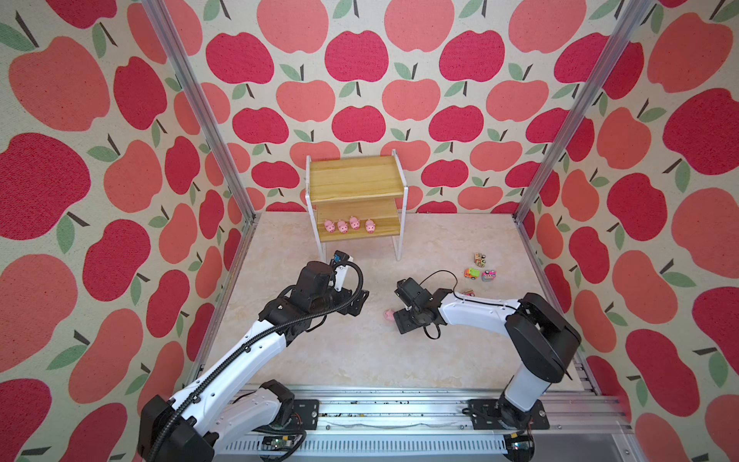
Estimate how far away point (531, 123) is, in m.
0.962
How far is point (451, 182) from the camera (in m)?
1.155
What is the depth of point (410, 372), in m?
0.827
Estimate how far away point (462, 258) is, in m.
1.087
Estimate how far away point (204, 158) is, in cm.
94.6
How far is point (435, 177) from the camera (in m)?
1.138
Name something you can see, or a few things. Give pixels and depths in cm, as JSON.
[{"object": "green orange toy truck", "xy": [472, 274], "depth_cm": 101.4}, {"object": "pink green toy car", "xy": [487, 276], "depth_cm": 100.8}, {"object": "brown toy block car", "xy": [480, 259], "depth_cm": 105.6}, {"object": "two-tier wooden shelf", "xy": [361, 197], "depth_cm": 81.7}]
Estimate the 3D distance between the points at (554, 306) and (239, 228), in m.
1.271
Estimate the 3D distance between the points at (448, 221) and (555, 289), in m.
0.474
